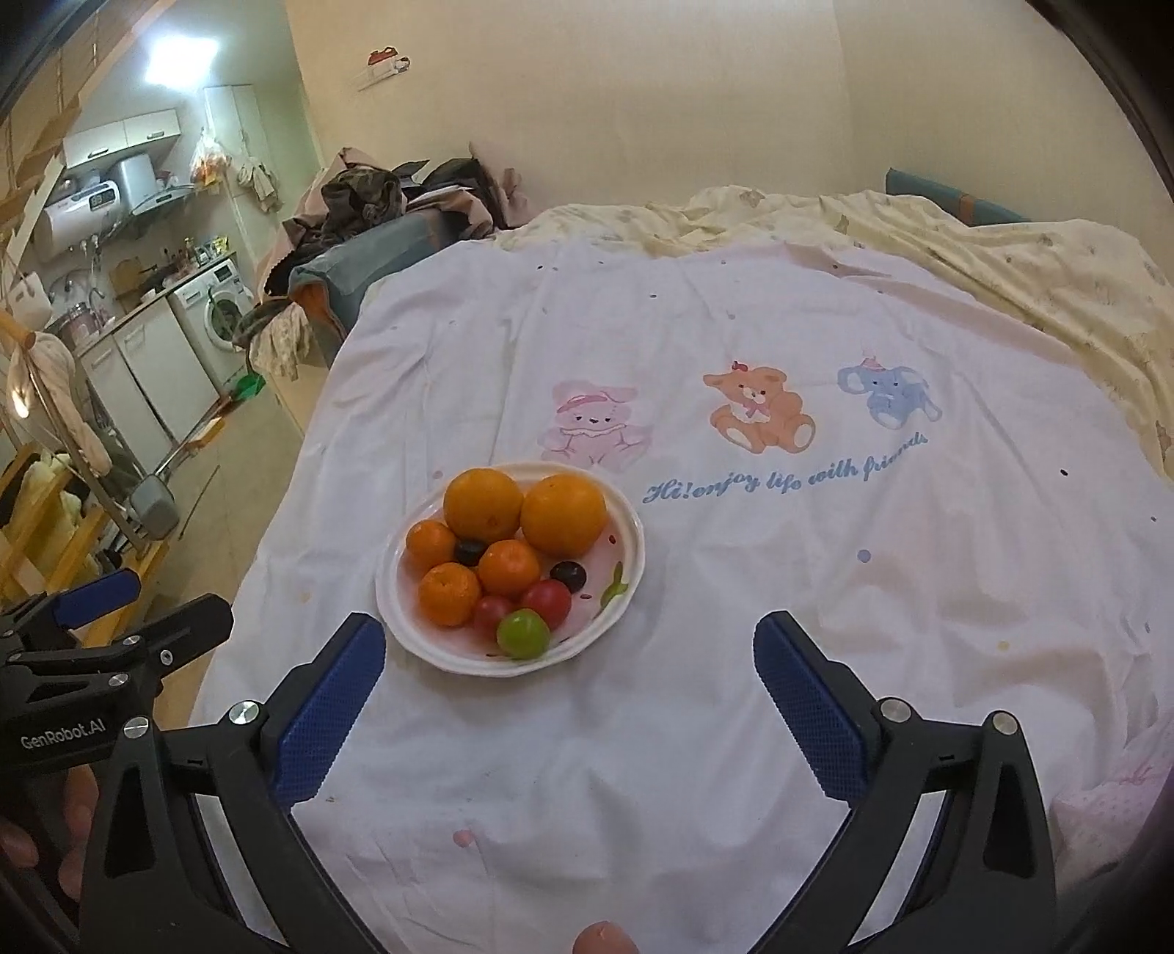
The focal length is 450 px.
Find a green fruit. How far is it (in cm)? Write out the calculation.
Position in the image: (523, 637)
Opposite edges: (504, 617), (542, 654)
Span in pixels = sqrt((542 - 504)^2 + (654 - 617)^2) = 53 px
Real span: about 3.1 cm
Distance from the camera = focal length * real span / span in pixels = 450 * 3.1 / 53 = 26.3 cm
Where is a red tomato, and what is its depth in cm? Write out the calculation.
Position in the image: (548, 597)
Opposite edges: (530, 586), (567, 614)
Span in pixels = sqrt((567 - 530)^2 + (614 - 586)^2) = 46 px
Real span: about 3.0 cm
Distance from the camera = focal length * real span / span in pixels = 450 * 3.0 / 46 = 29.3 cm
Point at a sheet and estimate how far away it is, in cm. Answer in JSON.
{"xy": [853, 448], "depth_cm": 34.7}
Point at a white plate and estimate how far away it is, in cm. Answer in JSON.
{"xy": [454, 650], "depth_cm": 27.7}
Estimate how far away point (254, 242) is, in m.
2.106
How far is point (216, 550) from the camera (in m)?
1.168
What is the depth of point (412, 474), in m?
0.414
